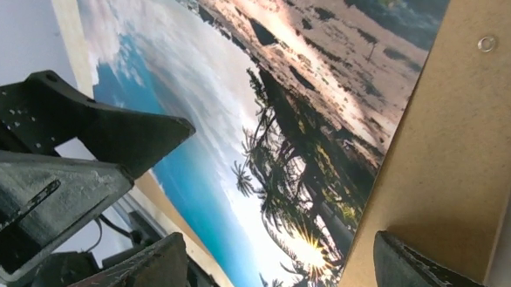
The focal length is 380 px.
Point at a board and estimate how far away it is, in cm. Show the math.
Location: (461, 150)
Edge pixels: (386, 157), (507, 203)
Apparent size = sqrt((507 - 386)^2 + (203 - 157)^2) = 129 px
Actual size: about 4.2 cm
Depth = focal length * actual size / apparent size = 380 * 4.2 / 129 = 12.4 cm
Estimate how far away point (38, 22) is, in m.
0.550
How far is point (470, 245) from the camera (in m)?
0.122
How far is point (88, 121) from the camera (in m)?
0.271
